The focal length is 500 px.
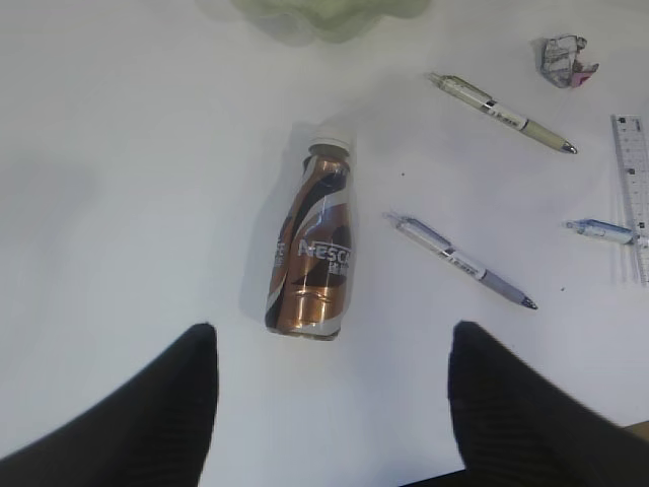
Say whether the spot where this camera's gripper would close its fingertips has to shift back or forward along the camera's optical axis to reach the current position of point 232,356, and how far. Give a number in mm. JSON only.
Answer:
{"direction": "forward", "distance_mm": 276}

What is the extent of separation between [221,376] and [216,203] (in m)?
0.138

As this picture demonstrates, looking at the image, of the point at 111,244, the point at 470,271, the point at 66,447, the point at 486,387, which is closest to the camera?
the point at 66,447

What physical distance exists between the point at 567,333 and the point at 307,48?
0.333 metres

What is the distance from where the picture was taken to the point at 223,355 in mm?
396

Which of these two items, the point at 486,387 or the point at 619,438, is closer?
the point at 619,438

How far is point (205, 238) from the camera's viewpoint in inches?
15.90

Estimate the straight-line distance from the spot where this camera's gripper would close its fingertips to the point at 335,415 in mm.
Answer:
305

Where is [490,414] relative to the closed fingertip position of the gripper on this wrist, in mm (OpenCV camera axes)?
(29, 4, -25)

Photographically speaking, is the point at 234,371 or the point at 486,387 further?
the point at 234,371

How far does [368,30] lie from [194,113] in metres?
0.169

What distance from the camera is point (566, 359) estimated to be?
1.411 ft

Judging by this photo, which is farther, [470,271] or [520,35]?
[520,35]

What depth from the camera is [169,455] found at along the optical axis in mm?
87

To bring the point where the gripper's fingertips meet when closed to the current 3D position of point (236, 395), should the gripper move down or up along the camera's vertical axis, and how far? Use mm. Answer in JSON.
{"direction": "down", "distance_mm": 101}

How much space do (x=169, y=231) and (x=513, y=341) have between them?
0.300 meters

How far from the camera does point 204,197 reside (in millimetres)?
408

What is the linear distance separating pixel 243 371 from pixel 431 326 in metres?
0.158

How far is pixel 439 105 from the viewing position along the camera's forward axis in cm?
44.2

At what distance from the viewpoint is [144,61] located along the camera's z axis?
414 mm

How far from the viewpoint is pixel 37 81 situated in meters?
0.402

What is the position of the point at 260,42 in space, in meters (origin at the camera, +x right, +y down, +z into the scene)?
(-0.056, -0.158, 0.429)

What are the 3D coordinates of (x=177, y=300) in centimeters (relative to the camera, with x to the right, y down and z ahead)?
(-11.7, 5.9, 39.6)

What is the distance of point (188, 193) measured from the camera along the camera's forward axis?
0.406 meters

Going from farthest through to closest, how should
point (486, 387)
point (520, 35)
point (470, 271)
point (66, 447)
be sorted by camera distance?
point (520, 35) → point (470, 271) → point (486, 387) → point (66, 447)

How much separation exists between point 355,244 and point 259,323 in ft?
0.335

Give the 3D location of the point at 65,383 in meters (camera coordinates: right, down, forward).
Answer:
(-0.196, 0.118, 0.379)
